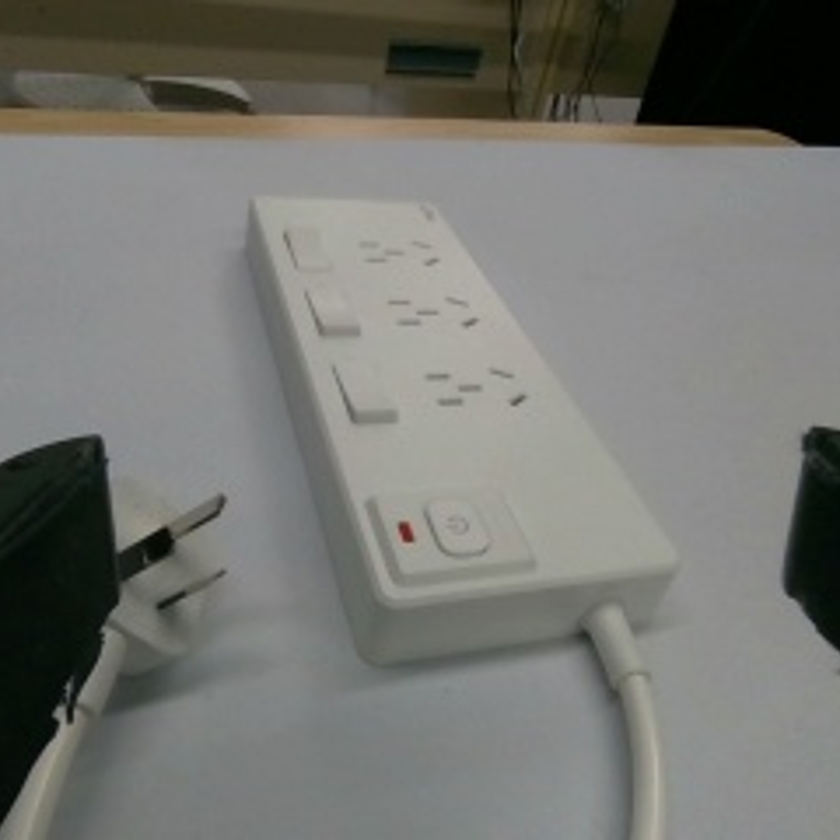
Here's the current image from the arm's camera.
**Question:** 0.05 meters wide hole, the white power strip at (491,533) pass or not
**Answer:** No.

**Question:** For this image, determine the depth of the white power strip at (491,533). In meters, please. Roughly is fine.
**Answer:** 0.20 meters.

